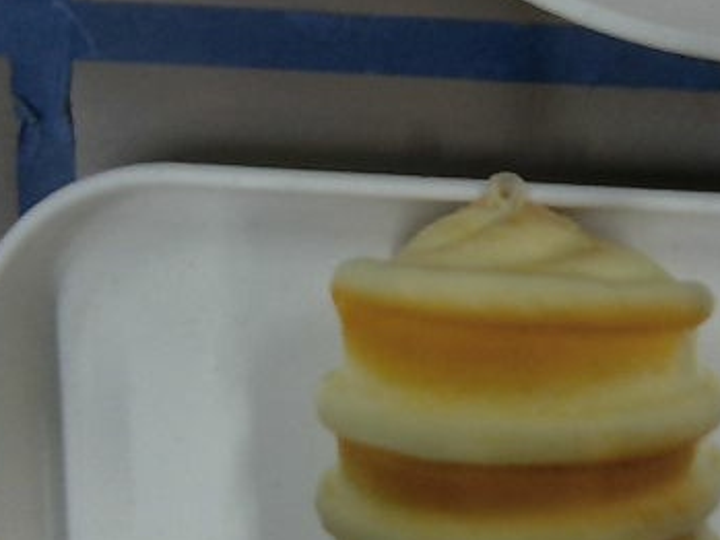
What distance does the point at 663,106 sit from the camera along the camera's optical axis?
15.7cm

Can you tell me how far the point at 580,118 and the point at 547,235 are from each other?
3.0 centimetres

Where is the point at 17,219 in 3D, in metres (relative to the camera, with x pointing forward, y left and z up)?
(0.173, 0.059, 0.009)

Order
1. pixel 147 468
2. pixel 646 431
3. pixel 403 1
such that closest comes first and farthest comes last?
pixel 646 431, pixel 403 1, pixel 147 468

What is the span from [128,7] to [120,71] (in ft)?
0.04

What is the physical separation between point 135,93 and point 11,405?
58mm

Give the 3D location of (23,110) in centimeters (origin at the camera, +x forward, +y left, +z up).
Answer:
(16.8, 5.6, 2.7)

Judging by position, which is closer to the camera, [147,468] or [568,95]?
[568,95]

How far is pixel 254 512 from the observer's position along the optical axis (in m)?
0.18

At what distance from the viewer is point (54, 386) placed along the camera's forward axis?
0.18 m

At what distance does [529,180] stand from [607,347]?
0.138ft

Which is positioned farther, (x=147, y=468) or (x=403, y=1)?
(x=147, y=468)

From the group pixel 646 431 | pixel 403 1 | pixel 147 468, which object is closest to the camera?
pixel 646 431

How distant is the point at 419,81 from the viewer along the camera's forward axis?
16.0cm

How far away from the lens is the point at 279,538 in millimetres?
182

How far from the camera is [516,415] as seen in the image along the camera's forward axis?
13.0cm

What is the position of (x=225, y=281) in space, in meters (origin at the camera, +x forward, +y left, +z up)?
(0.170, 0.023, -0.002)

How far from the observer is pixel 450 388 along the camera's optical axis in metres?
0.13

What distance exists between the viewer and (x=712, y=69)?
155 millimetres

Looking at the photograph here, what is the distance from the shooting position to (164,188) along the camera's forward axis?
16.1cm

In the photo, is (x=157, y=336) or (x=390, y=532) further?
(x=157, y=336)

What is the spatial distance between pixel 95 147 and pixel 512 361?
0.272 feet

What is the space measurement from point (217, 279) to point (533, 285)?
0.205ft
